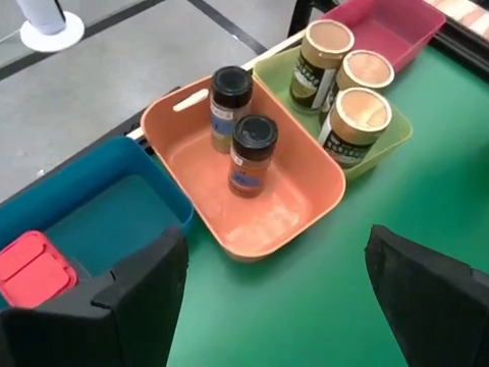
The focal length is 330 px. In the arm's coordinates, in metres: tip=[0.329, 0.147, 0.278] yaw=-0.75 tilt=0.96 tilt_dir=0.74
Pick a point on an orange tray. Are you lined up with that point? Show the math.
Orange tray: at (255, 224)
Spot straight below the gripper: (225, 357)
Error right in the image ~ 0.028 m
Error up in the image ~ 0.138 m
Image right, in the arm's axes = (cos(yaw), sin(yaw)) = (cos(-0.75), sin(-0.75)) = (0.732, -0.682)
Image up, in the arm's axes = (-sin(yaw), cos(yaw)) = (0.682, 0.732)
Move = error right * image right + error up * image up = 0.028 * (0.732, -0.682) + 0.138 * (0.682, 0.732) = (0.115, 0.082) m
Target = tip + move = (0.329, 0.147) + (0.115, 0.082) = (0.444, 0.229) m
Distance to move = sqrt(0.115**2 + 0.082**2) = 0.141 m
Lined up (within 0.02 m)? 0.141 >= 0.02, so no
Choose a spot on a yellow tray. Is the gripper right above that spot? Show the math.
Yellow tray: at (273, 69)
Spot straight below the gripper: (225, 357)
Error right in the image ~ 0.045 m
Error up in the image ~ 0.334 m
Image right, in the arm's axes = (cos(yaw), sin(yaw)) = (cos(-0.75), sin(-0.75)) = (0.732, -0.682)
Image up, in the arm's axes = (-sin(yaw), cos(yaw)) = (0.682, 0.732)
Move = error right * image right + error up * image up = 0.045 * (0.732, -0.682) + 0.334 * (0.682, 0.732) = (0.261, 0.214) m
Target = tip + move = (0.329, 0.147) + (0.261, 0.214) = (0.590, 0.361) m
Distance to move = sqrt(0.261**2 + 0.214**2) = 0.338 m
Lined up (within 0.02 m)? 0.338 >= 0.02, so no
